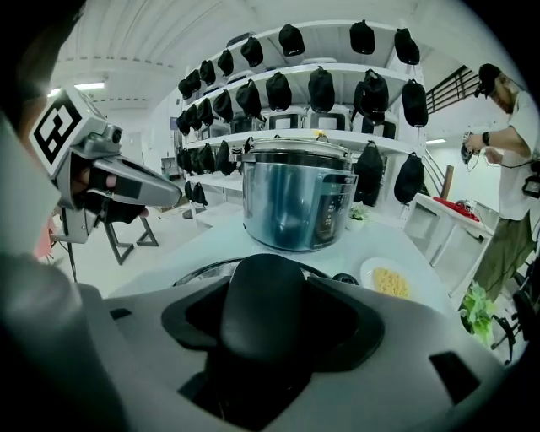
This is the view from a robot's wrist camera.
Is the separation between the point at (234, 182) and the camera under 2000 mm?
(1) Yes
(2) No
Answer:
(1)
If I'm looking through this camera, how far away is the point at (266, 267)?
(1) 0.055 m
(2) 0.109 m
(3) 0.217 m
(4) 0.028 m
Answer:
(2)
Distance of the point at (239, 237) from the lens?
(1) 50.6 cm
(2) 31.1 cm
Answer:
(2)
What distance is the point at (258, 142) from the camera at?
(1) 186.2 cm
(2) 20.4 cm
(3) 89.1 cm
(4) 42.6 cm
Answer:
(2)
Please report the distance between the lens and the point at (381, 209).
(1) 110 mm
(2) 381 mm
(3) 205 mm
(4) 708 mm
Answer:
(4)
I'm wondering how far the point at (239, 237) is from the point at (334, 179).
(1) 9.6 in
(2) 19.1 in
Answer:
(1)
